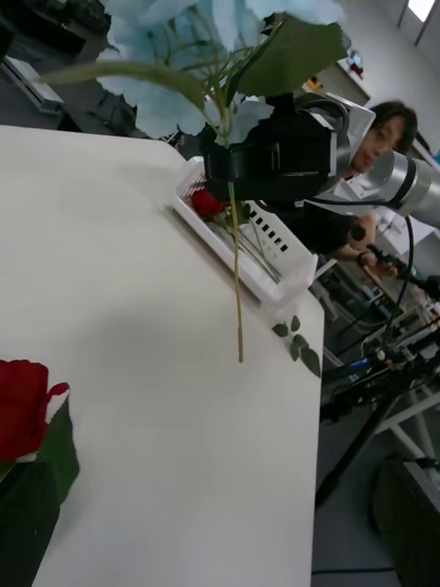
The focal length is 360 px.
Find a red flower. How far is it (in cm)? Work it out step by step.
Position in the image: (25, 398)
Edges: (34, 363), (34, 451)
Size in the image = 451 - 363 = 88 px
Physical size ≈ 6.1 cm
Depth = focal length * physical size / size in the image = 360 * 6.1 / 88 = 25.0 cm
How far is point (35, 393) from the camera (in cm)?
25.5
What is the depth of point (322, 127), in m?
0.286
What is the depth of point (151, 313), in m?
0.519
